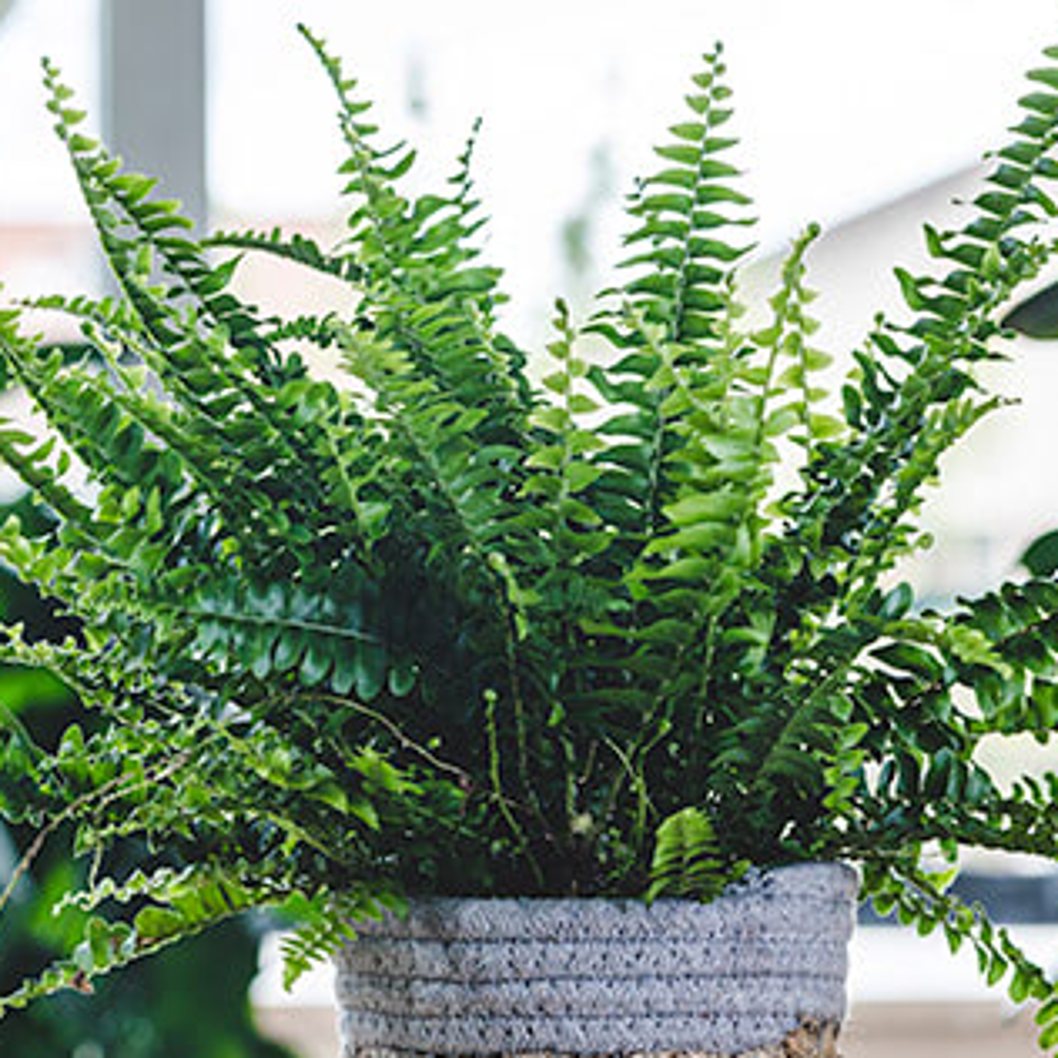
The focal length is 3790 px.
In this picture, how far from the camera is the gray woven band? Answer in inches. -> The gray woven band sits about 44.2 inches away.
What is the direct line distance between the gray woven band at pixel (604, 972) and the point at (85, 1052)? Answer in inches. -> Close to 46.7 inches.
In this picture, how far from the camera is the point at (85, 1052)? Answer in inches. -> The camera is 89.8 inches from the point at (85, 1052).
How far does the camera sit from the point at (453, 748)? Answer in inches. -> I'd estimate 45.1 inches.
